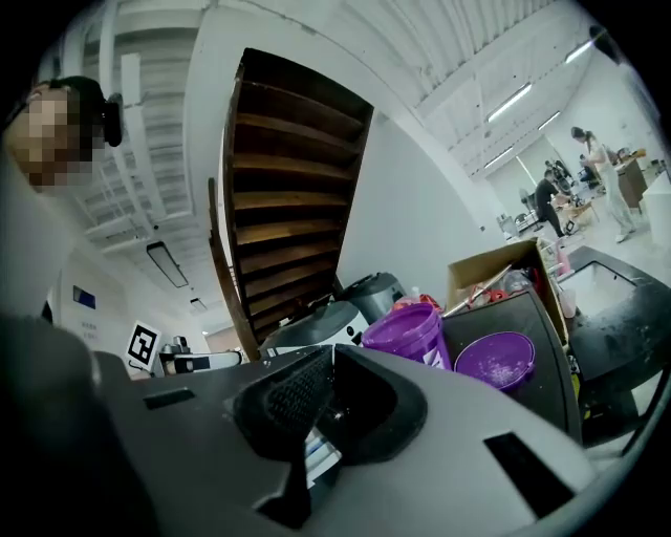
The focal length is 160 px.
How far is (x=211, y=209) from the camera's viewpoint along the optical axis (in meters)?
1.213

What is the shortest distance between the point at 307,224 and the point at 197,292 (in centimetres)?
362.7

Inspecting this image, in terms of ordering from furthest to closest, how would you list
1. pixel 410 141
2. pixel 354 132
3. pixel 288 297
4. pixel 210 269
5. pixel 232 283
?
pixel 210 269 → pixel 288 297 → pixel 232 283 → pixel 354 132 → pixel 410 141

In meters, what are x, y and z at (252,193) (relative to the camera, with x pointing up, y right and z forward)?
(0.569, -0.620, 1.063)

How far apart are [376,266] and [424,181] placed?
968 mm

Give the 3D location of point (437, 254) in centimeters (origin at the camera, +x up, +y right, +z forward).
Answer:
(12.4, 91.9, 125.5)

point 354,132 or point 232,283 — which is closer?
point 354,132

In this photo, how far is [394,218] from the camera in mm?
1437

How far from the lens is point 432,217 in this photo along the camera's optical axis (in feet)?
3.961

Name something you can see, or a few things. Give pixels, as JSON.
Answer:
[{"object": "tub", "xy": [407, 330]}]

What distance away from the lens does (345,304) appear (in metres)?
0.896

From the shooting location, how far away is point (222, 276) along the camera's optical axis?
5.230 ft

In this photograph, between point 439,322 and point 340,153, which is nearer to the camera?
point 439,322

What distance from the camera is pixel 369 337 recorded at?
0.344 meters

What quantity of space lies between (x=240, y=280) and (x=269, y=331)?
910 millimetres

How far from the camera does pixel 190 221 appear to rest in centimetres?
148.3

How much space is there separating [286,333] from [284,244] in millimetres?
1012

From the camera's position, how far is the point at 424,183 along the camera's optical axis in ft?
3.830
